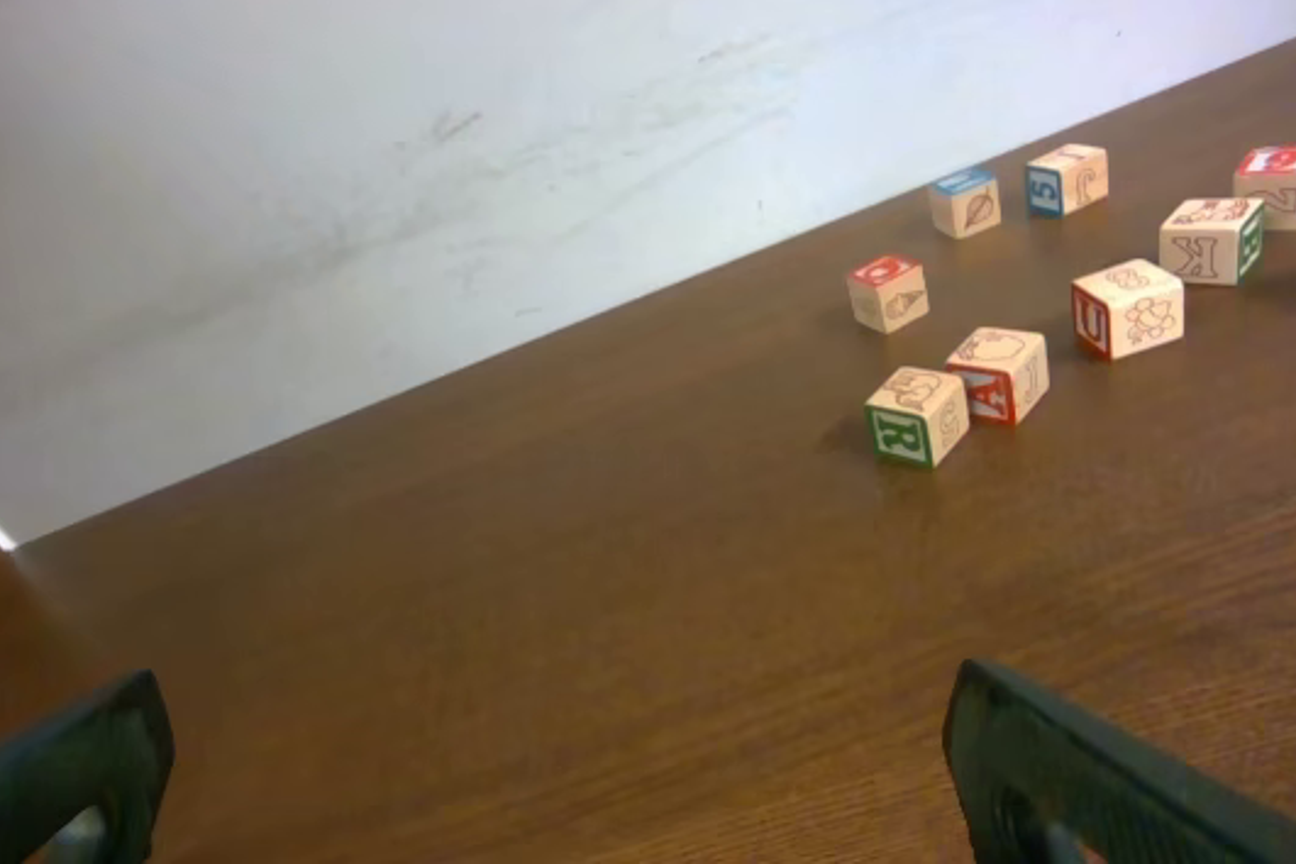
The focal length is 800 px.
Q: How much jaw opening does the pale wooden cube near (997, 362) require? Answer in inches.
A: The pale wooden cube near (997, 362): about 1.5 in.
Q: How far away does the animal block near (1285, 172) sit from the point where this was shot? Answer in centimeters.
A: Close to 37.4 cm.
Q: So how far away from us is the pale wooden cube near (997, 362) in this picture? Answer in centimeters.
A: Roughly 34.0 cm from the viewpoint.
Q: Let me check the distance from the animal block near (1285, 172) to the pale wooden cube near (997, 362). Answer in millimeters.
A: Looks like 186 mm.
